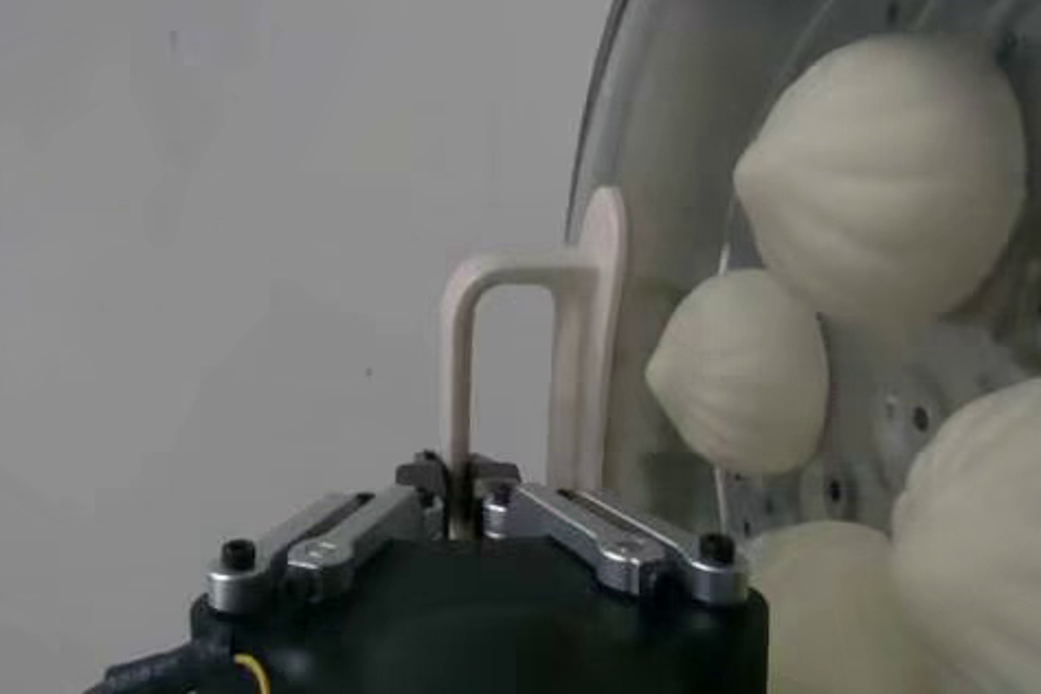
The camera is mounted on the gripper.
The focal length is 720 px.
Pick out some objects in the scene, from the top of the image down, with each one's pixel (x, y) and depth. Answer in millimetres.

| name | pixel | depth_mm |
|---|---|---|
| white steamed bun | [886, 183] | 185 |
| white steamed bun | [739, 367] | 250 |

